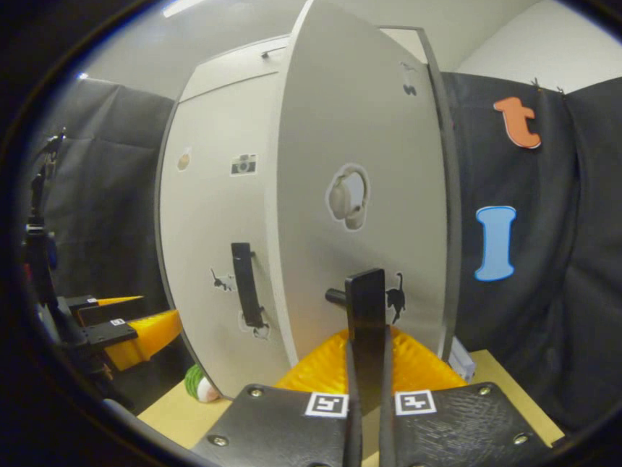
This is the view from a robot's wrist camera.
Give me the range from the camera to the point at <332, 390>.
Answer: 3.0in.
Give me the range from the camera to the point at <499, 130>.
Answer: 25.1in.
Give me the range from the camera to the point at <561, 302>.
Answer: 22.2in.
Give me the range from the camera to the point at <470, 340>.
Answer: 31.0in.
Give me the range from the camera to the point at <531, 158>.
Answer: 23.0in.
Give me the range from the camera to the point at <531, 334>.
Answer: 26.3in.
